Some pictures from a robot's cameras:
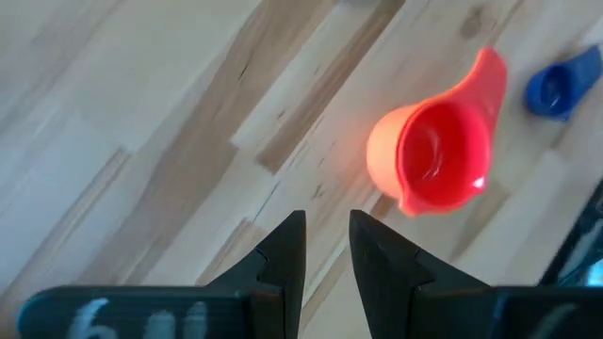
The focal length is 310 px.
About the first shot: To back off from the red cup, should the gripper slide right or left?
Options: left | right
left
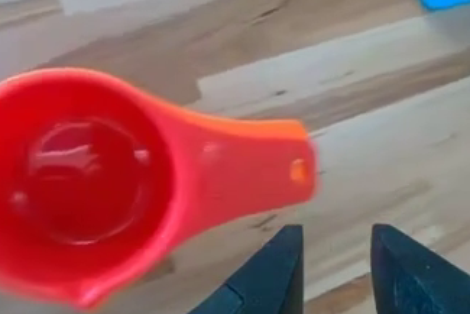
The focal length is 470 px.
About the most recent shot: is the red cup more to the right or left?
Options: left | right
left
